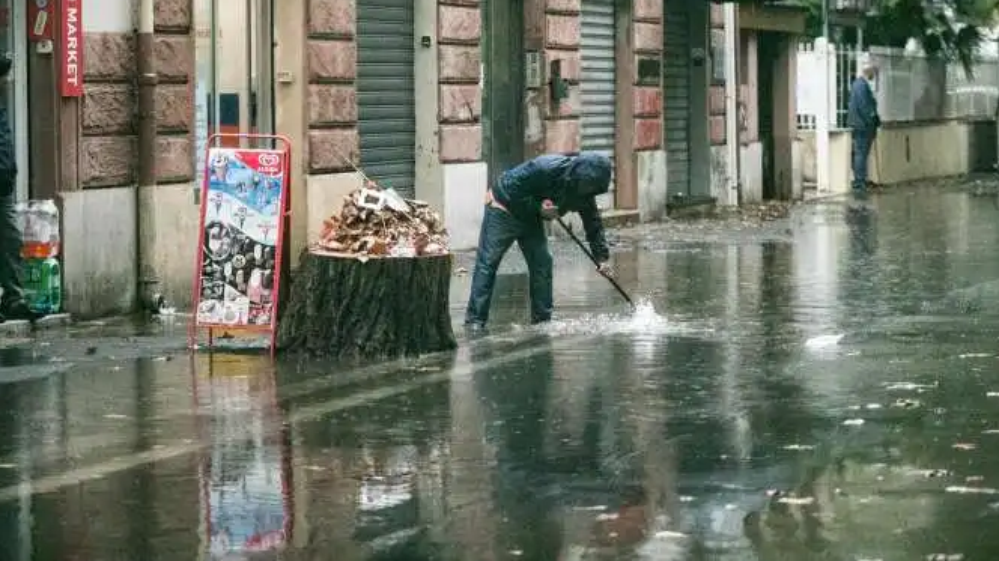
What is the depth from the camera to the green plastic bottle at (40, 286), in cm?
1569.5
